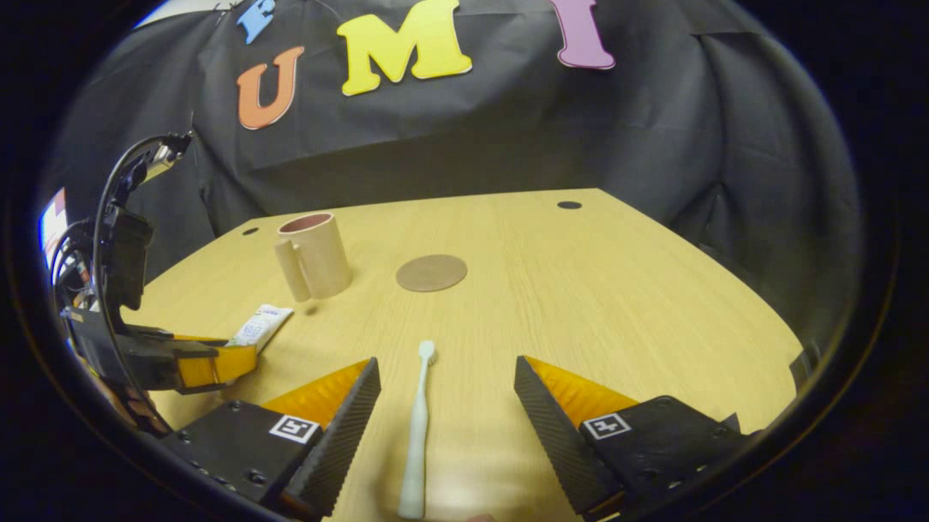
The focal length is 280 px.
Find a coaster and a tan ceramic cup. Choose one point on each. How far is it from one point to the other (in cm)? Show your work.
Coaster: at (432, 273), depth ≈ 34.0 cm
Tan ceramic cup: at (310, 253), depth ≈ 28.6 cm
Difference in the image plane ≈ 14.0 cm
Depth difference = 34.0 − 28.6 = 5.4 cm
Total distance = √(difference in the image plane² + depth difference²) = √(14.0² + 5.4²) = 15.0 cm
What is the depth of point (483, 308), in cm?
26.3
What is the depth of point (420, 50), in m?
0.53
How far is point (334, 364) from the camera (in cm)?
20.3
